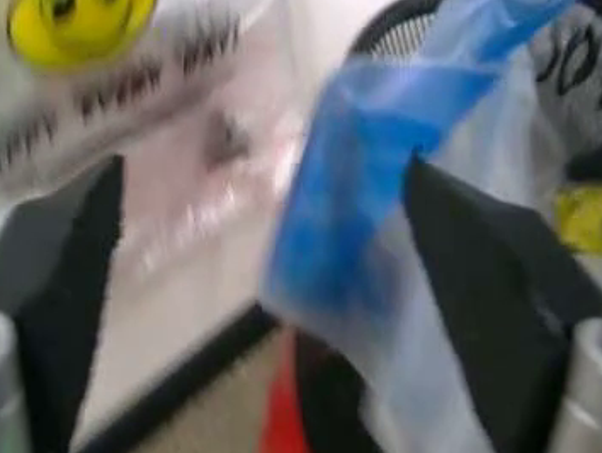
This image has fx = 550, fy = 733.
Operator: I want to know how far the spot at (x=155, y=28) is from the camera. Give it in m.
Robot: Approximately 0.381 m
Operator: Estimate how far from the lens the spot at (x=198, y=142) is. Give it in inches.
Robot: Approximately 17.2 in
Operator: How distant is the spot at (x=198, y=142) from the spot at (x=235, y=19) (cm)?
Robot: Approximately 7.8 cm
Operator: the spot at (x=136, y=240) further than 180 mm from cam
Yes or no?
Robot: Yes
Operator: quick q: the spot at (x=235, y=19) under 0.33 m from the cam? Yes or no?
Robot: No
